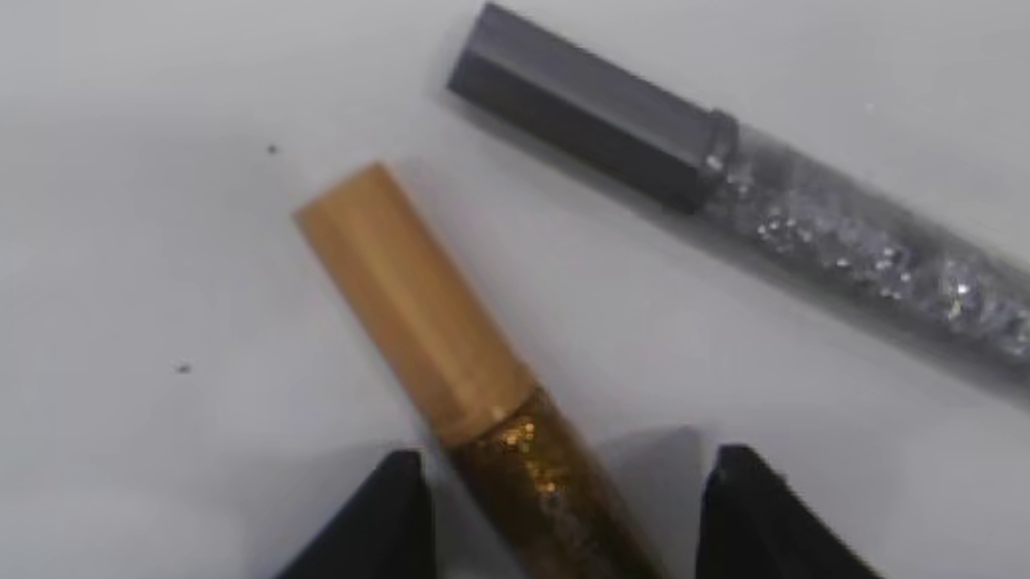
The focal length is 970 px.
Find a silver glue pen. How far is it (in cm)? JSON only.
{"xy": [865, 261], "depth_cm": 11.8}
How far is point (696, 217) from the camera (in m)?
0.118
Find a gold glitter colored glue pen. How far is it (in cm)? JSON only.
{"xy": [506, 450], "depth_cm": 10.9}
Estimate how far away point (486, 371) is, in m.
0.109
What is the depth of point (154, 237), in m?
0.117
